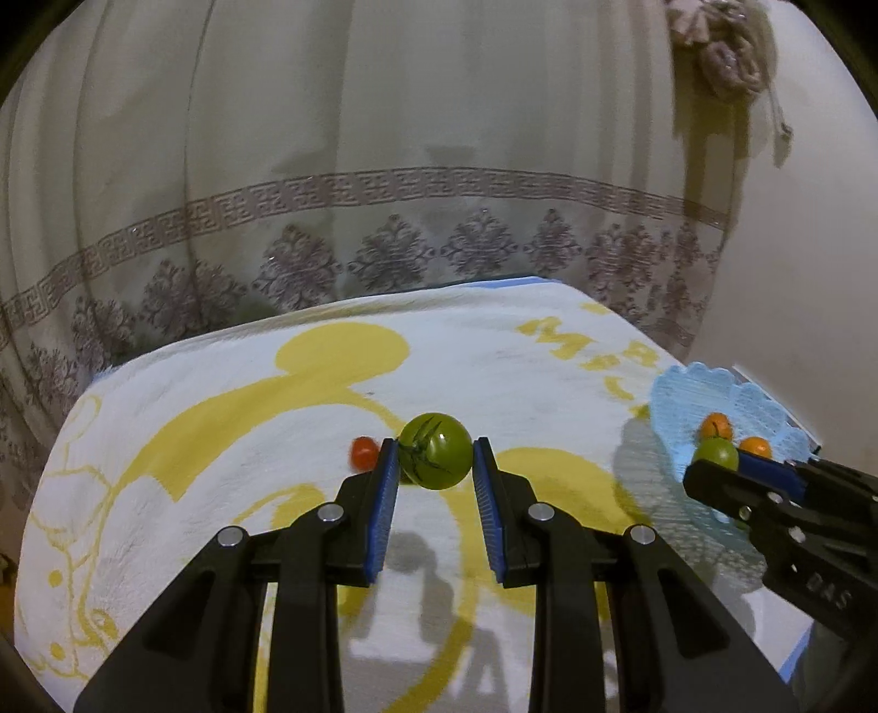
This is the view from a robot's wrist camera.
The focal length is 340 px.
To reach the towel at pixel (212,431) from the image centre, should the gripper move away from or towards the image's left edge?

Towards.

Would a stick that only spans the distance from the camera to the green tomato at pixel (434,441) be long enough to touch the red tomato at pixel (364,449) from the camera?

No.

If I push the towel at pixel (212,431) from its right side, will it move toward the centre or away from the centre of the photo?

Away from the centre.

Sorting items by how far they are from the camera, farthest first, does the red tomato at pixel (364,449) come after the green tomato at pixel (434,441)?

No.

